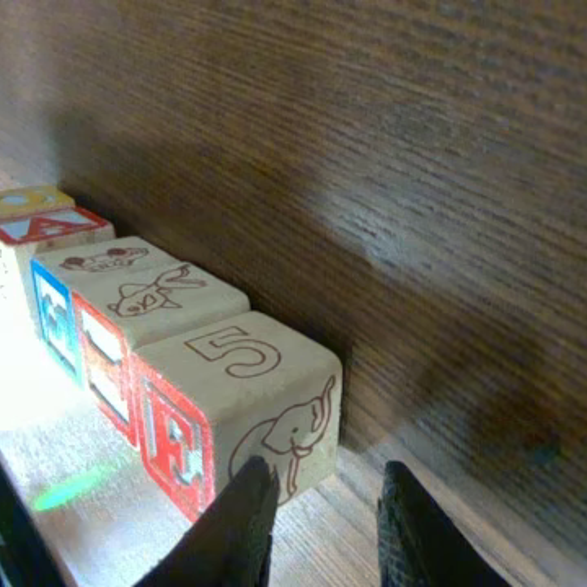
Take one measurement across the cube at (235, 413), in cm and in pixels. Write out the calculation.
Real size ~ 4.2 cm
Endpoints: (139, 430), (340, 395)
Apparent size = sqrt((340 - 139)**2 + (430 - 395)**2) = 204 px
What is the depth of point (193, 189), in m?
0.133
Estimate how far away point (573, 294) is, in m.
0.073
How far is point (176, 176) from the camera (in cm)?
13.7
